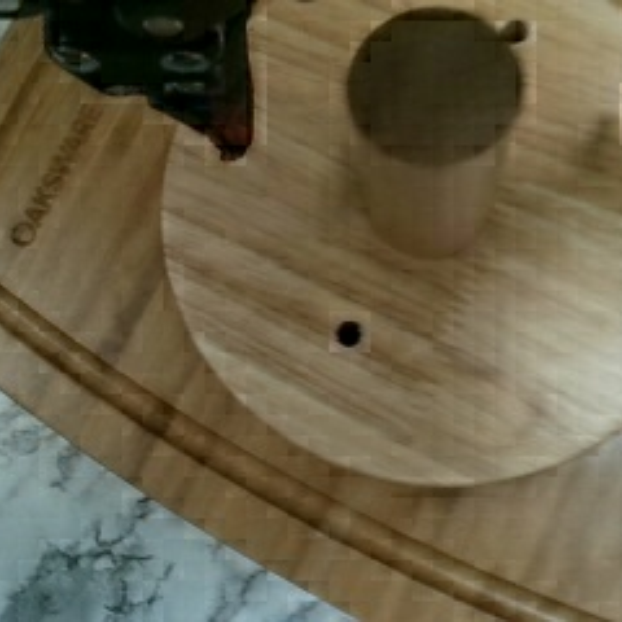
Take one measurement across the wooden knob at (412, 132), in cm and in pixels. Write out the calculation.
True size ~ 2.5 cm
Edges: (358, 132), (506, 132)
Apparent size = 506 - 358 = 148 px
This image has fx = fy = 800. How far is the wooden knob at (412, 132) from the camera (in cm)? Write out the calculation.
Depth = focal length * true size / apparent size = 800 * 2.5 / 148 = 13.5 cm
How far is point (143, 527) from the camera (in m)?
0.242
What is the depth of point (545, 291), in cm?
19.7
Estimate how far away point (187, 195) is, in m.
0.214
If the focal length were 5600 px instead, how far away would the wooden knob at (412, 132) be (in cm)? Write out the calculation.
Depth = focal length * true size / apparent size = 5600 * 2.5 / 148 = 94.6 cm
